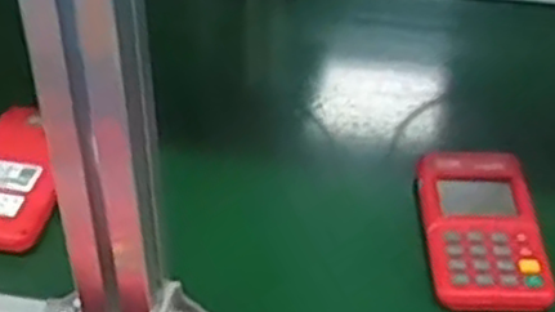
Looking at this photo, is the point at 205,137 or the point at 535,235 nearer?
the point at 535,235

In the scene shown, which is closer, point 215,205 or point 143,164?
point 143,164

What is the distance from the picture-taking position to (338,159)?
1021mm

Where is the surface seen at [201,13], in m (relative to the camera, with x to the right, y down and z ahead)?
(-0.075, -0.140, 0.920)

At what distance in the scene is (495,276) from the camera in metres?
0.55

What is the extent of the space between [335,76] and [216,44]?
0.414 ft

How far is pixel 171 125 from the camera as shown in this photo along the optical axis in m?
1.03

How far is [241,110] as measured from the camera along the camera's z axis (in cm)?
100.1

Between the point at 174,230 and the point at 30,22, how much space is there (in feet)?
2.39

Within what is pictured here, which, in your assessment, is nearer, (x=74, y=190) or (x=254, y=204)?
(x=74, y=190)

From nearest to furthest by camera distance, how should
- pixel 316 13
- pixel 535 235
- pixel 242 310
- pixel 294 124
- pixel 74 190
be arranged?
pixel 74 190 → pixel 535 235 → pixel 316 13 → pixel 294 124 → pixel 242 310

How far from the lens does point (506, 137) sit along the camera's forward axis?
3.244 feet

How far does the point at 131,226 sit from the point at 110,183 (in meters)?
0.03

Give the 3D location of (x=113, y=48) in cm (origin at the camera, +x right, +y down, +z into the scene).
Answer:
(-6.6, -4.3, 37.3)

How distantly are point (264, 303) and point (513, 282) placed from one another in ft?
1.95

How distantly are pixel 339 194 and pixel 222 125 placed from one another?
5.95 inches

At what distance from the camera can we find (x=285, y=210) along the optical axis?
3.485 feet

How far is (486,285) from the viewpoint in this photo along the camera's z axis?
54.8 centimetres

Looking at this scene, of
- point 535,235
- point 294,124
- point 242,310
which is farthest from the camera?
point 242,310

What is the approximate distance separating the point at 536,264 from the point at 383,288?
531 millimetres

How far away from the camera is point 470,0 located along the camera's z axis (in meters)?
0.91

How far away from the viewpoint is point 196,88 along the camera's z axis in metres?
1.00

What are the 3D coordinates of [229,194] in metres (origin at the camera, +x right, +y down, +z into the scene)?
(-0.054, 0.043, 1.062)
